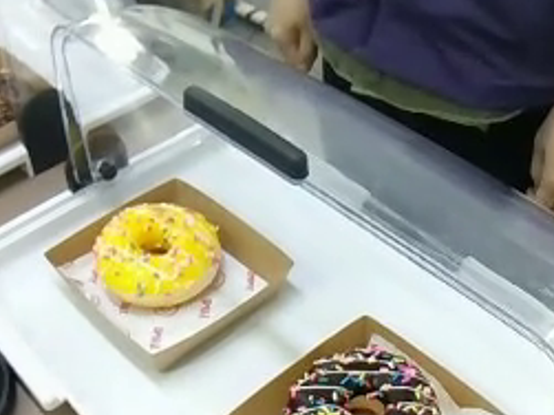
Of the chocolate donut at (365, 413) and the yellow donut at (157, 252), the one sitting further away is the yellow donut.
Measured across, the yellow donut at (157, 252) comes to 91 millimetres.
The distance of the chocolate donut at (365, 413) from the yellow donut at (157, 252) is about 214 millimetres.
